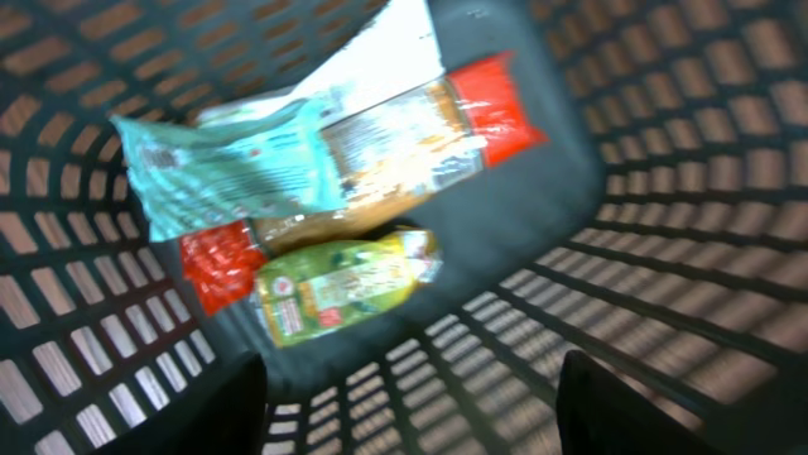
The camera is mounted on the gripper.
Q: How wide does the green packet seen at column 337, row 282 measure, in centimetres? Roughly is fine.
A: 6 centimetres.
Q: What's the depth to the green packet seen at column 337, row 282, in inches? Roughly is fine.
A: 12 inches.
